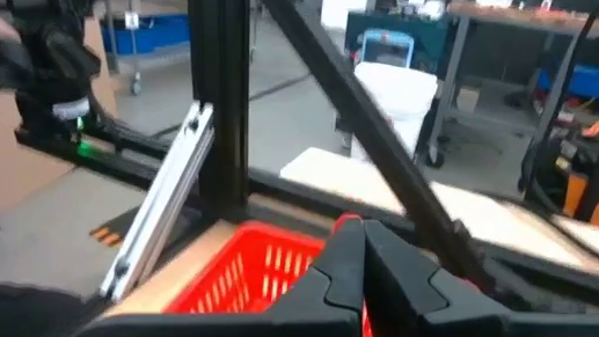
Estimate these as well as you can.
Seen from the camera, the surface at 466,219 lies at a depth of 0.38 meters.
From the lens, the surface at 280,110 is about 2.81 meters away.
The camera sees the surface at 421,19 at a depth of 2.08 meters.
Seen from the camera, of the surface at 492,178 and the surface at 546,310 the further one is the surface at 492,178.
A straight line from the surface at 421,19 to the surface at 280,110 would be 1.18 meters long.
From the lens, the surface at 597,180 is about 1.44 meters away.
